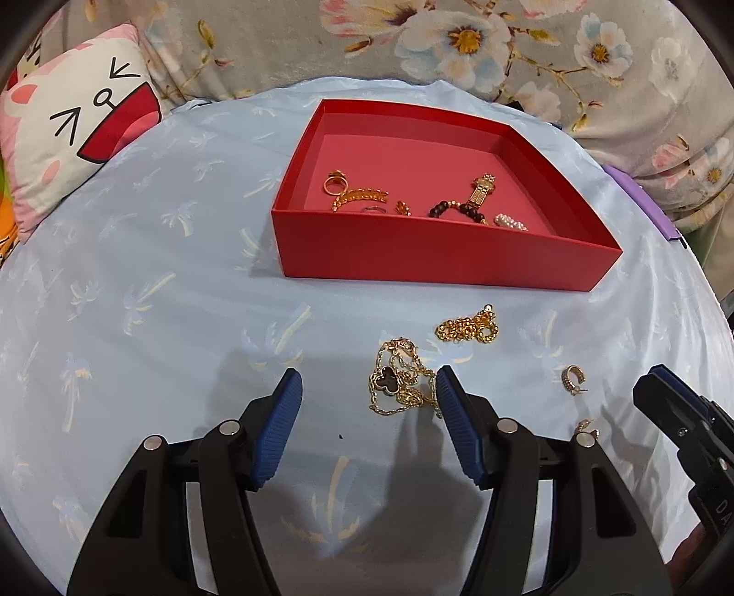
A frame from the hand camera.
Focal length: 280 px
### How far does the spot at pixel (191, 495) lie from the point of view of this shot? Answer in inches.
Approximately 3.4 inches.

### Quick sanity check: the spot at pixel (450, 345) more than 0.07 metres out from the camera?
yep

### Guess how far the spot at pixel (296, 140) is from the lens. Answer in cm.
The depth is 28.9 centimetres.

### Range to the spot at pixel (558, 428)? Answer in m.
Roughly 0.117 metres.

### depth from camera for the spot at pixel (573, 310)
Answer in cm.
16.9 centimetres, roughly.

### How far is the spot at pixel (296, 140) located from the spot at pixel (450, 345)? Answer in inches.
About 11.2 inches apart.

